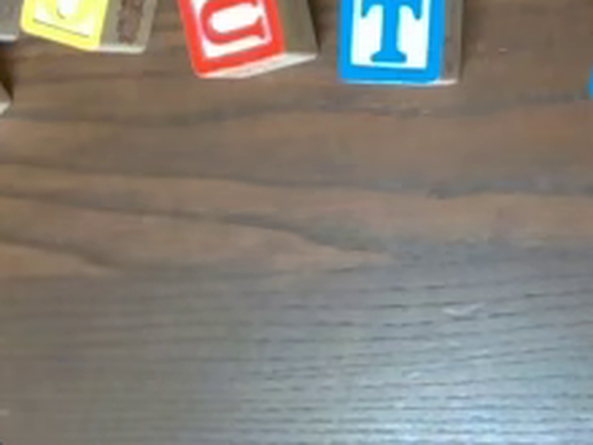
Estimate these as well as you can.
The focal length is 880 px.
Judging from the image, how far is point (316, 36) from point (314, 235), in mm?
66 millimeters.
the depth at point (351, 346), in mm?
297 millimeters.
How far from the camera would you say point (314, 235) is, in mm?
296 millimeters.
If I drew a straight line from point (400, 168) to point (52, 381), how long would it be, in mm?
158 millimeters.
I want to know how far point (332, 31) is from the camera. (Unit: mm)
283 millimeters.
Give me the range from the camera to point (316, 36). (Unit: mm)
285 millimeters.
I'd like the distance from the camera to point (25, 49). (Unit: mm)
326 millimeters.
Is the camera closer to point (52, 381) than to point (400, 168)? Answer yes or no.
No.
